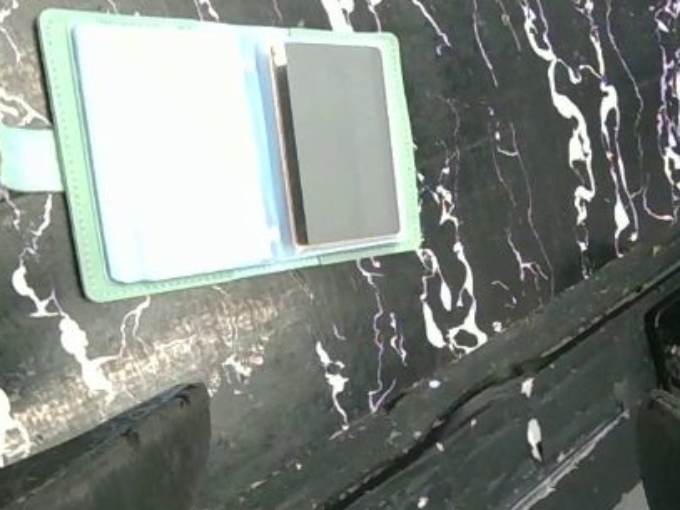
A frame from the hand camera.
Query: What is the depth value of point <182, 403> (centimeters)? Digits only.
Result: 13.6
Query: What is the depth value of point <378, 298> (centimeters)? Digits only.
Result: 35.5
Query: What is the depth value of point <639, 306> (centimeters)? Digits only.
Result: 48.1
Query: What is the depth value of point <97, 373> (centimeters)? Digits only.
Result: 28.2
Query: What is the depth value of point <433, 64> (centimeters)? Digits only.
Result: 37.8
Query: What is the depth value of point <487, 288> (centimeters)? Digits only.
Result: 39.7
